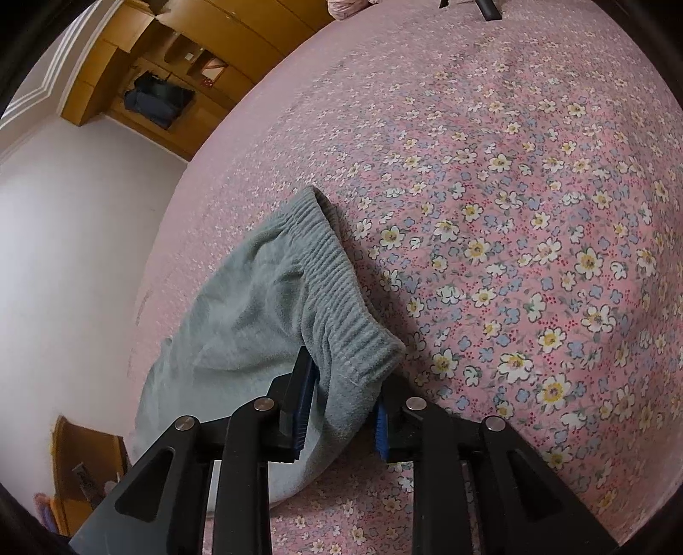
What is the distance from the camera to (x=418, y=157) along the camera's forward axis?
0.132 metres

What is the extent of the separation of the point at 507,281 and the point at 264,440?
98 millimetres

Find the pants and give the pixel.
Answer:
(239, 324)

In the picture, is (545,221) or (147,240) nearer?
(545,221)

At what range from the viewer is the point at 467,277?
95 mm

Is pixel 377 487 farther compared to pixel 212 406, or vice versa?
pixel 212 406

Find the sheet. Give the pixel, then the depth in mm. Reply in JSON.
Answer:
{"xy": [533, 213], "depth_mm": 83}

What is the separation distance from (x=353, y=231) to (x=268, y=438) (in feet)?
0.362

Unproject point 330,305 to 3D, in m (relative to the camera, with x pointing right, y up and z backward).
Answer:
(-0.005, -0.007, -0.104)

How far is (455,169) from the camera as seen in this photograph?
113mm

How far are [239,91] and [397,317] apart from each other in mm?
3256

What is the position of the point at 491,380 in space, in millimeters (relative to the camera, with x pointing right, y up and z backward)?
(50, -32, -76)

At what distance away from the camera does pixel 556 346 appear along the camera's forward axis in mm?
65

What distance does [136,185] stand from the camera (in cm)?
211.1

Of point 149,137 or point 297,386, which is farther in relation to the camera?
point 149,137

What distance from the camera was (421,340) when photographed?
0.326 ft

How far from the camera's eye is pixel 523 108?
95 mm

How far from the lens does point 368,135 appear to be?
0.170 metres

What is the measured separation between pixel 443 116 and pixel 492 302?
122mm
